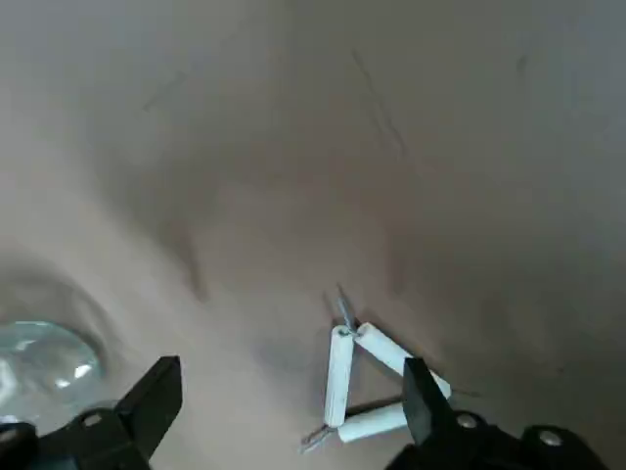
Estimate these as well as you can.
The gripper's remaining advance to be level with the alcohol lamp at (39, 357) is 30 millimeters.
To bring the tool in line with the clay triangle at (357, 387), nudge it right.
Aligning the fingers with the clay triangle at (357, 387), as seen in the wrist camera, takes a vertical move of 29 millimeters down.
